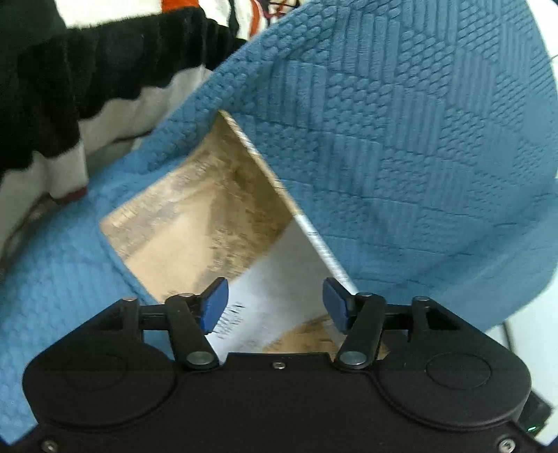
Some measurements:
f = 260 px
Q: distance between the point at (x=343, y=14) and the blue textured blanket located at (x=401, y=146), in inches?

5.5 inches

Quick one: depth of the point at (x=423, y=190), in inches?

10.2 inches

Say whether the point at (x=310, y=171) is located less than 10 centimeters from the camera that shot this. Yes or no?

no

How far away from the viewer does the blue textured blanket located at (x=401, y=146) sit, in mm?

232 millimeters

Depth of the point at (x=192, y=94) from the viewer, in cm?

20.0 centimeters

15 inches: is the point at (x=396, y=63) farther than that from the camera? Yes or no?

no

